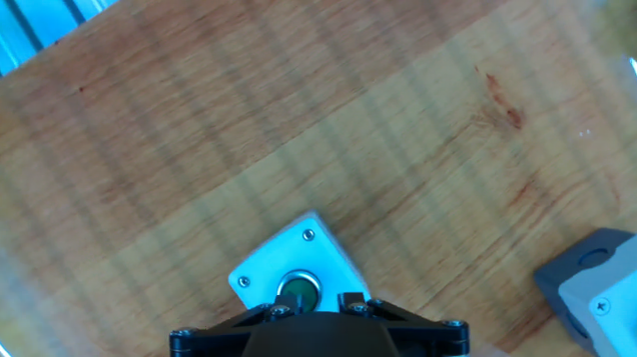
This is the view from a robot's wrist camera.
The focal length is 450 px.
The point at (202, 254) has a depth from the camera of 37.3 cm.
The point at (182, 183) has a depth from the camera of 37.1 cm.
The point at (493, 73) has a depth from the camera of 36.8 cm.
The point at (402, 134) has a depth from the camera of 36.9 cm.
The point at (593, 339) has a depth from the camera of 31.6 cm.
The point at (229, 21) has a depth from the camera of 36.6 cm.
